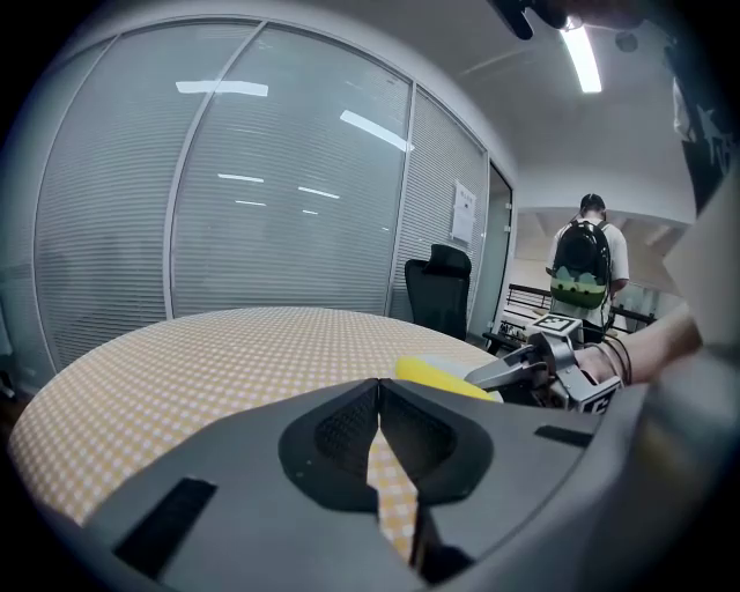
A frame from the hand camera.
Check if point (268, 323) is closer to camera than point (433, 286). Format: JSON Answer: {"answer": true}
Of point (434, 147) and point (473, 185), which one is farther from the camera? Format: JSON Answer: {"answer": "point (473, 185)"}
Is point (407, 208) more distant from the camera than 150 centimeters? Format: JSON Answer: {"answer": false}
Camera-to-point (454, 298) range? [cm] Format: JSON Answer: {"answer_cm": 100.3}
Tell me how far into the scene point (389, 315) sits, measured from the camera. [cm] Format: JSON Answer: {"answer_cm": 105.4}
